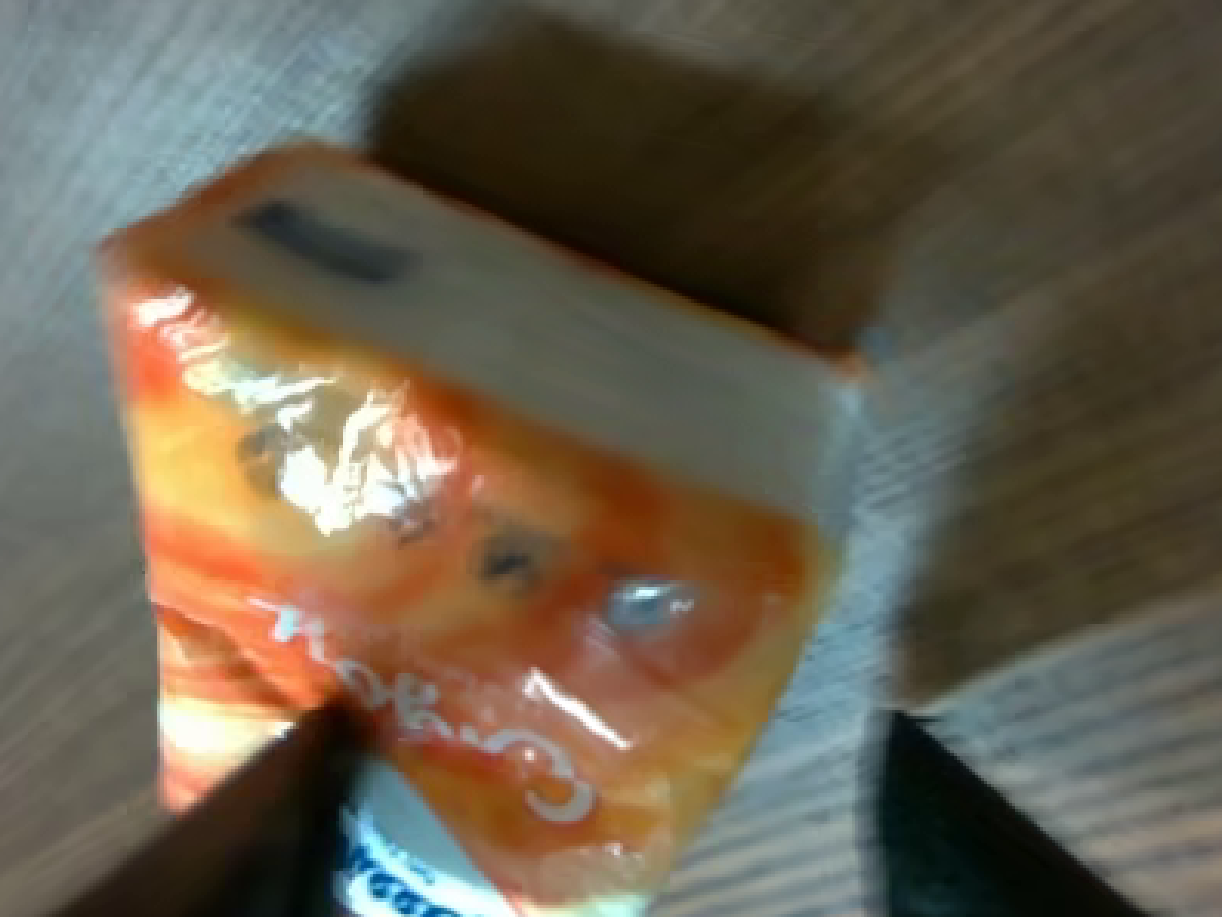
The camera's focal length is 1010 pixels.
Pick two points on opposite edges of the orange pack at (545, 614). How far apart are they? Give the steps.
True span ~ 5.1 cm
Edge pixels: (130, 444), (773, 707)
Span in pixels = sqrt((773 - 130)**2 + (707 - 444)**2) = 695 px
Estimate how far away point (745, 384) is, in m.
0.072
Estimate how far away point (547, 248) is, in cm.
7.8
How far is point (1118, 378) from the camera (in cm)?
7.6
